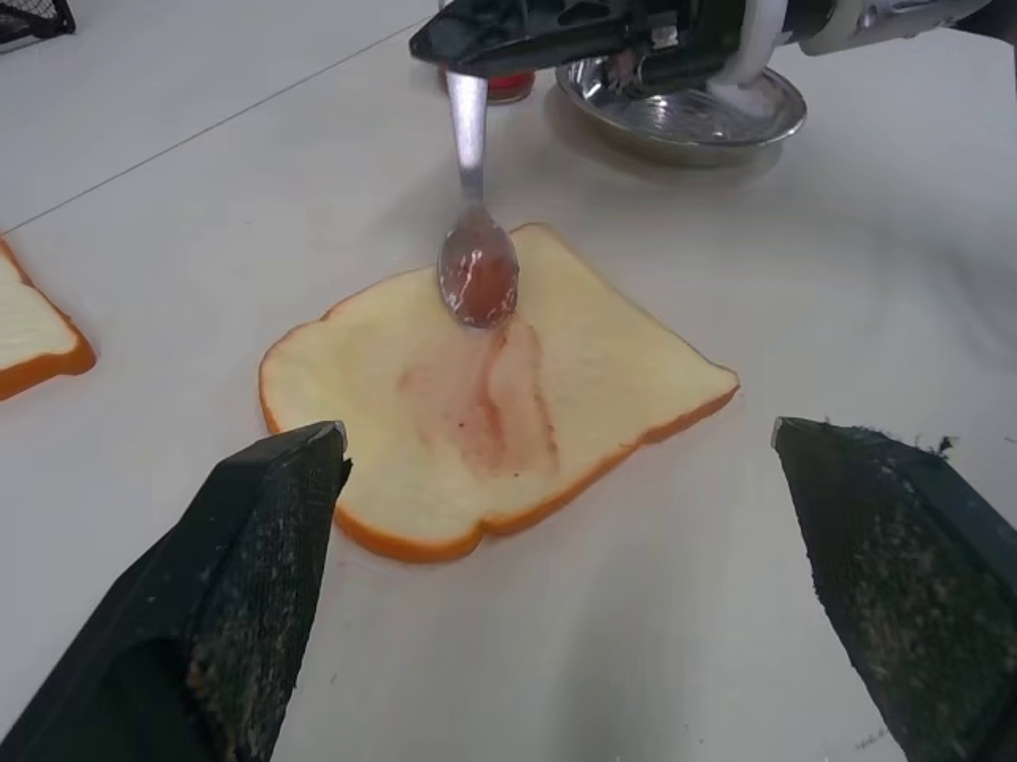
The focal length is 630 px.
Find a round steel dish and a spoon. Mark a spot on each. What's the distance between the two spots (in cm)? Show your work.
Round steel dish: at (704, 126), depth ≈ 34.4 cm
Spoon: at (479, 265), depth ≈ 21.3 cm
Offset in the image plane ≈ 15.6 cm
Depth offset = 34.4 - 21.3 = 13.1 cm
Total distance = √(offset in the image plane² + depth offset²) = √(15.6² + 13.1²) = 20.4 cm
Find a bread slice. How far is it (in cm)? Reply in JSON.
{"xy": [479, 429], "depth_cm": 19.1}
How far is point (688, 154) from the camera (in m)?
0.32
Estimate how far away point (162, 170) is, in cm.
28.6
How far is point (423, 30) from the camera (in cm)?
19.7
